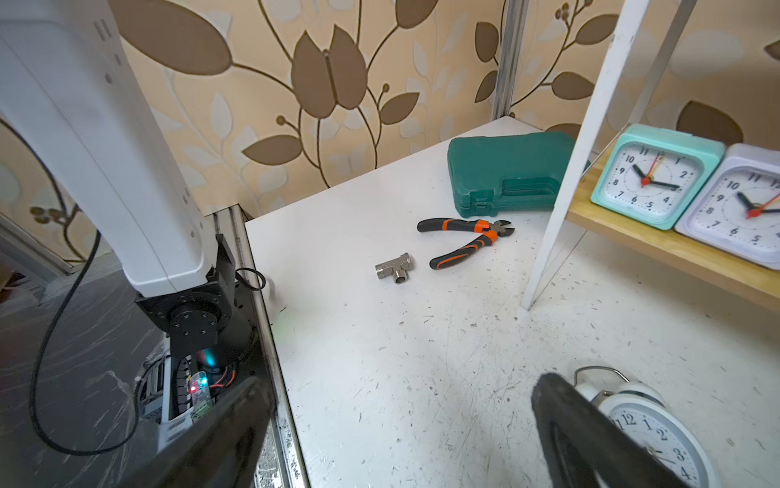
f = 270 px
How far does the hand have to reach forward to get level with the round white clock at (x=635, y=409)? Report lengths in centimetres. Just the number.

9.3

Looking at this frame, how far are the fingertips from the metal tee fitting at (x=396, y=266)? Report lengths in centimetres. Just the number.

30.7

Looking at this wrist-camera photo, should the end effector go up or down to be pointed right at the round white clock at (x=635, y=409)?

down

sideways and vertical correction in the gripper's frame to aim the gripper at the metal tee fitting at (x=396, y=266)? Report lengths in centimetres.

left: 0.2 / down: 12.6

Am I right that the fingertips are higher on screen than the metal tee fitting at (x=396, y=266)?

no

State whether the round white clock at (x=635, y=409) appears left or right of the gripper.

right

